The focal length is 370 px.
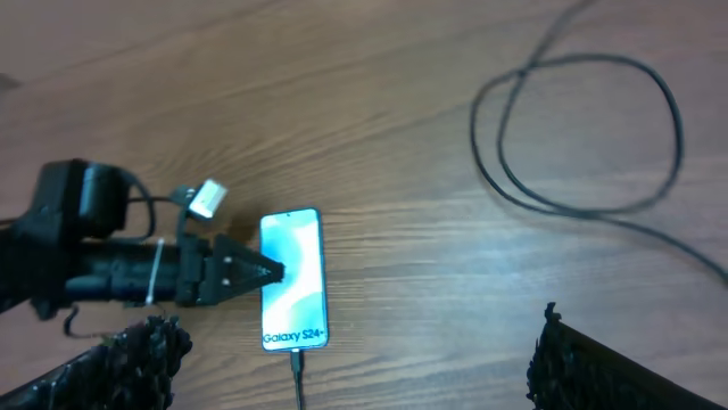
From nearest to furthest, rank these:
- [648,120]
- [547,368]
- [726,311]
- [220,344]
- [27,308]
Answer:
1. [547,368]
2. [726,311]
3. [648,120]
4. [220,344]
5. [27,308]

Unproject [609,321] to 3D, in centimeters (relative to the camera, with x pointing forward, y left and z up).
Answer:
(32.6, -22.2, -10.5)

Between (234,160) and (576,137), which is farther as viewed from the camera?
(234,160)

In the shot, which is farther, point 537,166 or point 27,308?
point 27,308

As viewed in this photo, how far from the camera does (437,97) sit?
1.470ft

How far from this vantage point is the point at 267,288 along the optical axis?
1.431 feet

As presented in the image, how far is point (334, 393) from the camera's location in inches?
15.11

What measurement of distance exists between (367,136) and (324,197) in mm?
94

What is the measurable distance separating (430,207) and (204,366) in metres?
0.329

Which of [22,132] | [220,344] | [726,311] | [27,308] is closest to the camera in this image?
[726,311]

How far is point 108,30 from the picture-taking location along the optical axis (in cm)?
64.8

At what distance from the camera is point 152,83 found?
2.092 ft

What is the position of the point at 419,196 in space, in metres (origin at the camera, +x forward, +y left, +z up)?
(0.418, -0.066, 0.008)

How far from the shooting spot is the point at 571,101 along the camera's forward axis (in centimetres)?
39.3

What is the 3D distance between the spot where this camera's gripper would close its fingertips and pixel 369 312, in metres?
0.314

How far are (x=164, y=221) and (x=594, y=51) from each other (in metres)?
0.589

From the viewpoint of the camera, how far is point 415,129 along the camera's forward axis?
0.445m

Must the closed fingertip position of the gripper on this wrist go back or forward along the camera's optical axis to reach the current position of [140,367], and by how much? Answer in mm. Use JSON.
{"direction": "back", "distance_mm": 17}

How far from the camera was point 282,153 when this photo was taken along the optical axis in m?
0.499

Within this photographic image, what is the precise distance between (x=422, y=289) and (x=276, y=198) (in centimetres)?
21.9

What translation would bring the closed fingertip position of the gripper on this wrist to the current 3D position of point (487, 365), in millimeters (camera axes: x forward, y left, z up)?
(252, -120, -118)

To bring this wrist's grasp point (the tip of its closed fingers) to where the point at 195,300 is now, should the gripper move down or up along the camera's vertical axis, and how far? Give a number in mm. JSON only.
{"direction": "down", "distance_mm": 53}

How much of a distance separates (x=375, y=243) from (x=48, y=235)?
11.66 inches

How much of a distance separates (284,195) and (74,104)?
530 mm

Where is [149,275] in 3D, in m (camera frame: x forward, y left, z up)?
(0.330, 0.190, -0.064)

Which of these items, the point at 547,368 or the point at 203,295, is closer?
the point at 547,368

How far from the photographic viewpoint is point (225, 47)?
1.978 ft
